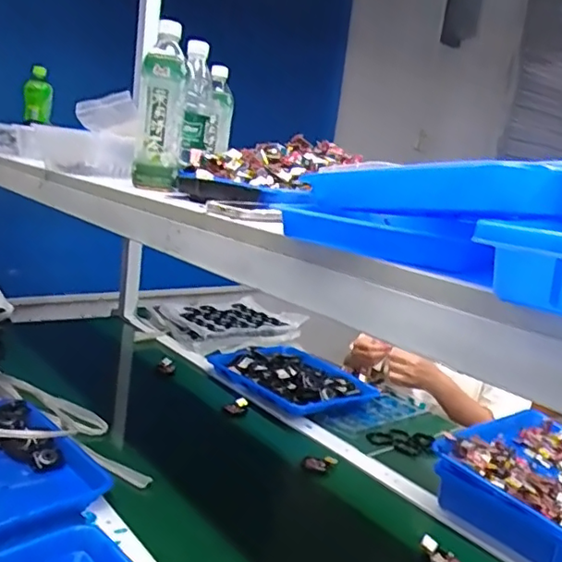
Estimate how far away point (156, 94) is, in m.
0.768
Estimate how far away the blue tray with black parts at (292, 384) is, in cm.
131.1
